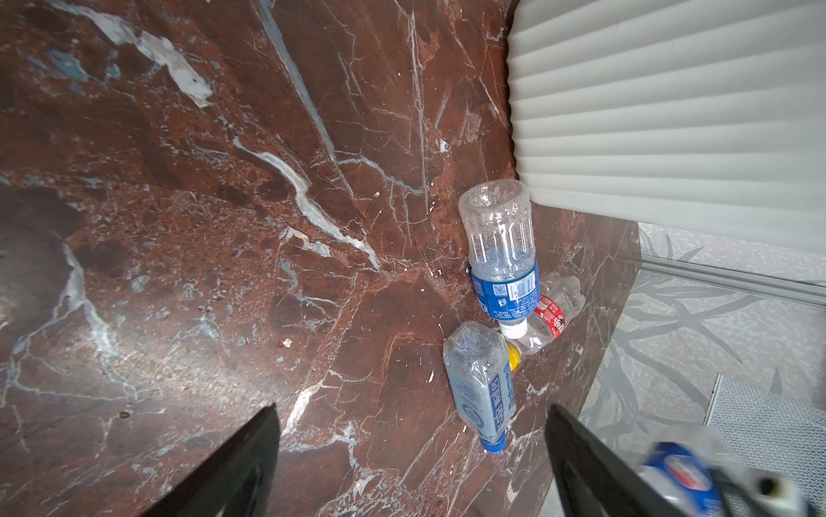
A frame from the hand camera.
Toward which side of the picture must the blue cap at pixel (494, 447) be pushed to come into line with the gripper?
Answer:
left
Is the white cap at pixel (514, 331) located at a straight-line distance greater than 10 cm from the gripper's fingertips? True or false?
Answer:
true
In the photo, which way is away from the blue cap at pixel (494, 447) for the gripper, vertically speaking?
Answer:
up
Alignment check: must the blue-labelled bottle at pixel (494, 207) move left or right in the picture to be in line with the fixed gripper?
Answer:
left
